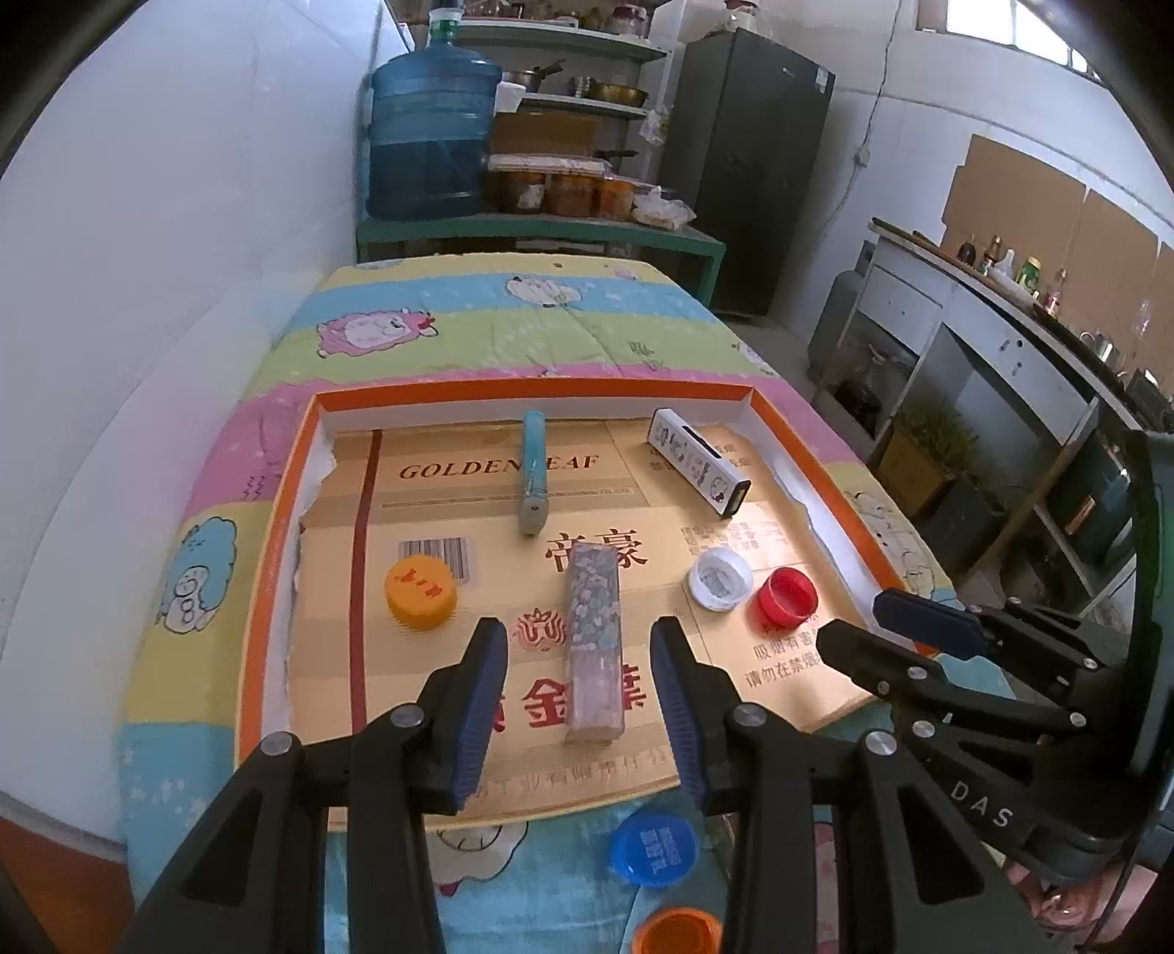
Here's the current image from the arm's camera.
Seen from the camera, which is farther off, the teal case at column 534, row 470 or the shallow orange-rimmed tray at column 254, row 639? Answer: My answer is the teal case.
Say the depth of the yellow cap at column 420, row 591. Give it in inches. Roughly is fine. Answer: 7 inches, roughly.
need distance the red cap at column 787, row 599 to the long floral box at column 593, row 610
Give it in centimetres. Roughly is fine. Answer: 11 centimetres or so.
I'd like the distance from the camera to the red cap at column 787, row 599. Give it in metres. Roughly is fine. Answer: 0.21 metres, roughly.
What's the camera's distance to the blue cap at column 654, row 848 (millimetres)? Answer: Estimated at 119 millimetres.
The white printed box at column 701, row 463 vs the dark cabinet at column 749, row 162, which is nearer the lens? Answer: It's the white printed box.
